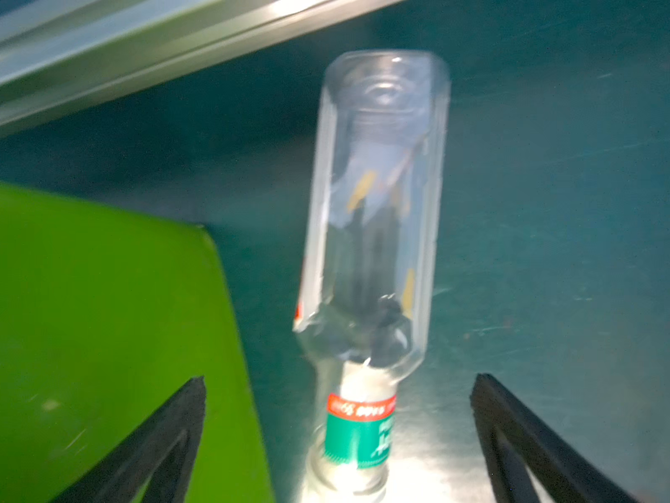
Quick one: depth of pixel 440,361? The camera is 173 mm from pixel 440,361.
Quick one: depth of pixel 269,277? The camera is 192 mm from pixel 269,277.
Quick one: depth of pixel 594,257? The camera is 158 mm from pixel 594,257.
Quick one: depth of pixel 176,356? The camera is 141 mm from pixel 176,356.
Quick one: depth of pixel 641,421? The camera is 156 mm from pixel 641,421.
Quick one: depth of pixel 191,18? The camera is 114 mm from pixel 191,18.
